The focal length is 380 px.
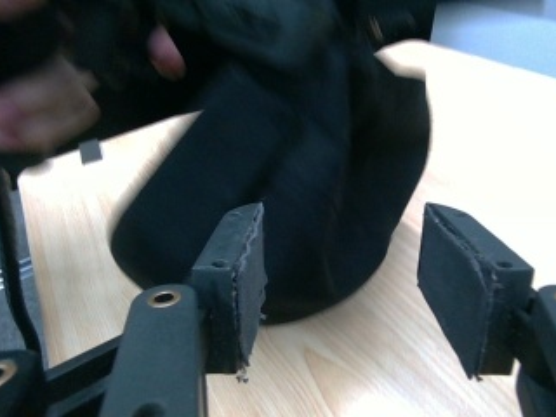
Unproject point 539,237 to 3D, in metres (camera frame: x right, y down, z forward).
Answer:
(0.191, 0.021, 0.259)

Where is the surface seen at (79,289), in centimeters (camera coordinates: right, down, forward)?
(-13.9, 5.7, 27.8)

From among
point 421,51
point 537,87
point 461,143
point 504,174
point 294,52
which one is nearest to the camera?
point 294,52

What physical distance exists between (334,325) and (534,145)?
28.0 cm

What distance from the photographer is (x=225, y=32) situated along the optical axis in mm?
135

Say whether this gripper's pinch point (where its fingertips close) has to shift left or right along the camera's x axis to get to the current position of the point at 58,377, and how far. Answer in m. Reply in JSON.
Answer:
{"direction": "left", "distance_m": 0.054}

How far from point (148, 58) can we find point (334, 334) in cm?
17.6

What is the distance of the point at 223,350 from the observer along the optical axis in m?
0.076

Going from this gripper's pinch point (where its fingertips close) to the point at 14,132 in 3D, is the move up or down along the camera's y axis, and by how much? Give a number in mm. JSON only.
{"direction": "up", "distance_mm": 36}

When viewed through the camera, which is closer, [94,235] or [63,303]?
[63,303]

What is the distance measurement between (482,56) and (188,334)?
4.977 ft

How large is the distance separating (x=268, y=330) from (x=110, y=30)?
175 millimetres

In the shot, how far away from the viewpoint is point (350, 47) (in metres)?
0.144

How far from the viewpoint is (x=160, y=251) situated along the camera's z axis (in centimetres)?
17.4

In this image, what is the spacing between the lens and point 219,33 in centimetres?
13.6

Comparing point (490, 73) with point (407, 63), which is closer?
point (490, 73)

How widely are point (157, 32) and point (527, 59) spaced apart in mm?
1402

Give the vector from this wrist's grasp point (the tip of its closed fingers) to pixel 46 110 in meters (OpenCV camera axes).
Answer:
(-0.112, -0.046, 0.049)

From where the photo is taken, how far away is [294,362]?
8.46 inches

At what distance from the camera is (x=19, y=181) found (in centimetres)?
40.2

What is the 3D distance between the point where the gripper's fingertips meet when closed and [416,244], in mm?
180

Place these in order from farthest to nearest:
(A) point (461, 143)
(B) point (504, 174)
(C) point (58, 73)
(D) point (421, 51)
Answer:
1. (D) point (421, 51)
2. (A) point (461, 143)
3. (B) point (504, 174)
4. (C) point (58, 73)

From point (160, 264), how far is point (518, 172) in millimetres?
307

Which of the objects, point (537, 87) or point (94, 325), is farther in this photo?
point (537, 87)

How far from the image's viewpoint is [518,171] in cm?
32.0

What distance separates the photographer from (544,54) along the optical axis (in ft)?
3.716

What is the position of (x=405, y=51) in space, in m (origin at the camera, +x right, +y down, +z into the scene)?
(0.205, -0.253, 0.589)
